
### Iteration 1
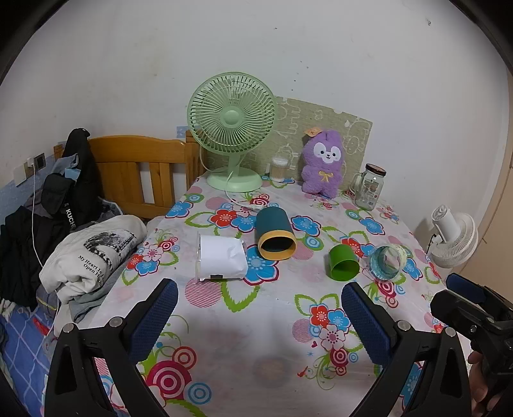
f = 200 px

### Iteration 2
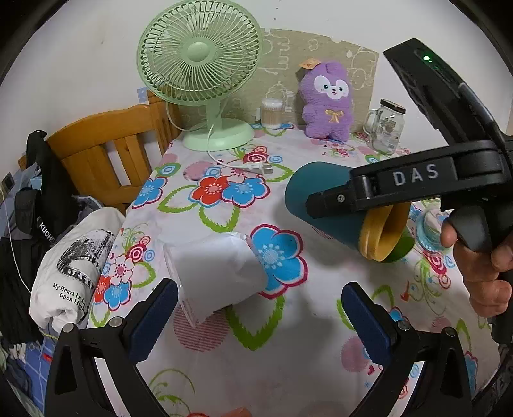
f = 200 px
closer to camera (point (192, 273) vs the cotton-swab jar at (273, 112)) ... Point (192, 273).
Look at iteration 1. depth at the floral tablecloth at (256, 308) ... 26.4 centimeters.
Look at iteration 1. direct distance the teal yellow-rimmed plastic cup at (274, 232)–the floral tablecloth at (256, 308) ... 12.8 centimeters.
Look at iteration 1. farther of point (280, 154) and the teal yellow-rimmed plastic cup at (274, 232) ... Point (280, 154).
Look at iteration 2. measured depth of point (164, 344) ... 15.0 centimeters.
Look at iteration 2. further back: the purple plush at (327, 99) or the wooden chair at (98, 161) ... The wooden chair.
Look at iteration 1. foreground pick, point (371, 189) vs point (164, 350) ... Point (164, 350).
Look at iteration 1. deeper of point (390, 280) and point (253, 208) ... Point (253, 208).
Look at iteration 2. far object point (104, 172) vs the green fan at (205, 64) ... Point (104, 172).
